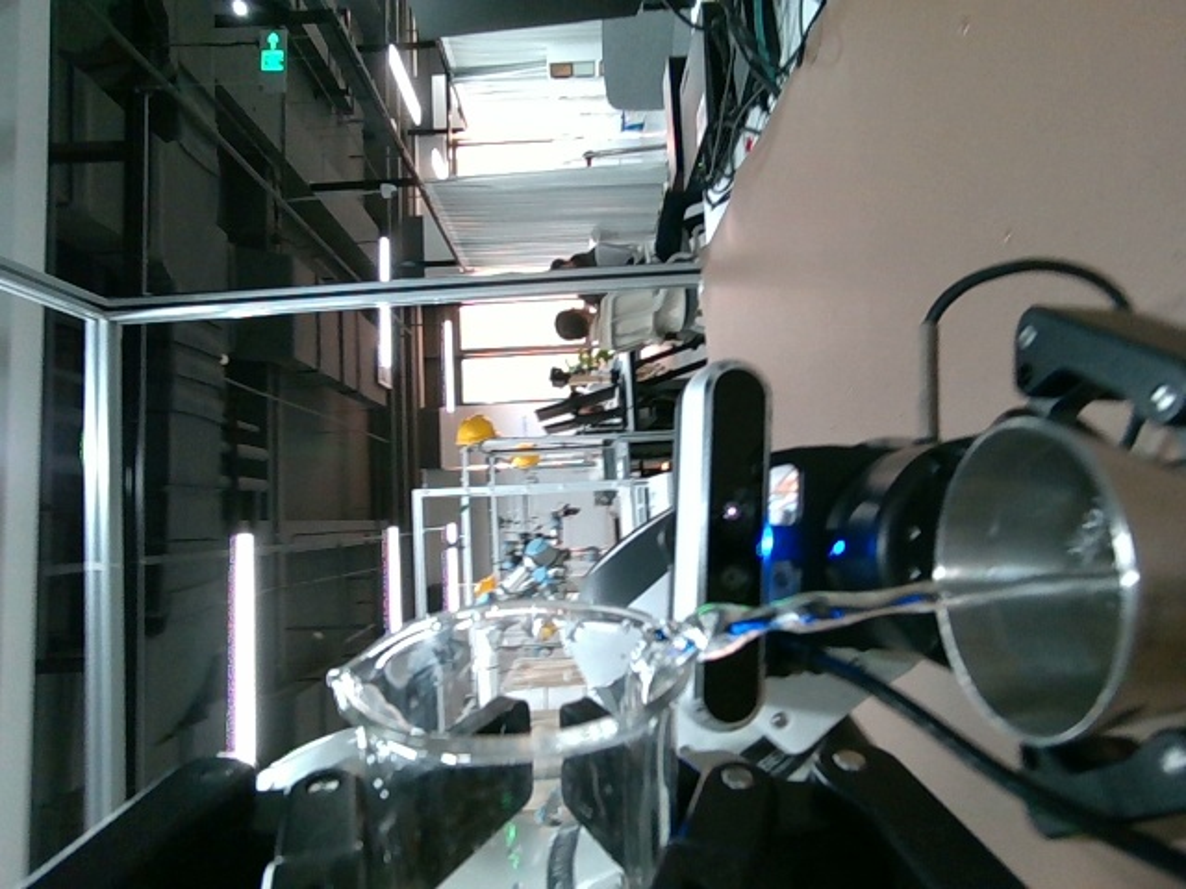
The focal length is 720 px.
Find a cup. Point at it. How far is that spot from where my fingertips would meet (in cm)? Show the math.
Where the fingertips would meet: pixel (549, 708), depth ≈ 16.4 cm
Cup: pixel (516, 741), depth ≈ 10.2 cm
Ahead = object depth - fingertip depth = 10.2 - 16.4 = -6.2 cm
Right of the fingertips ≈ -0.1 cm
Down from the fingertips ≈ -1.8 cm
Distance = √(ahead² + right² + down²) = √((-6.2)² + (-0.1)² + (-1.8)²) = 6.5 cm
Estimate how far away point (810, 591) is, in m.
0.194
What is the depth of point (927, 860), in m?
0.084
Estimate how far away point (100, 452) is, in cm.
129.1
